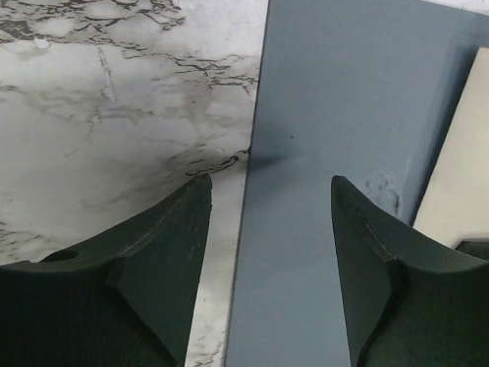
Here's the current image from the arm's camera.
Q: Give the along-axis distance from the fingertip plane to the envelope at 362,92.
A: Approx. 1.8 inches.
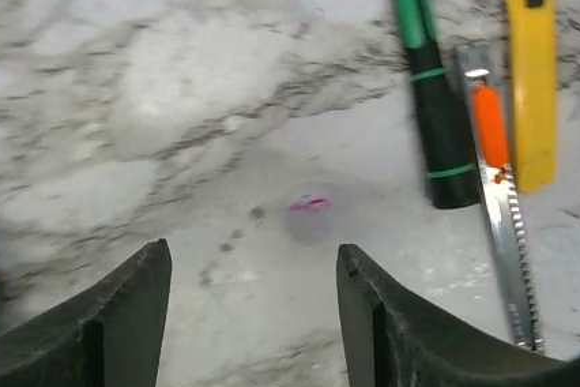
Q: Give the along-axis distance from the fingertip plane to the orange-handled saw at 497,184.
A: Approx. 1.7 inches.
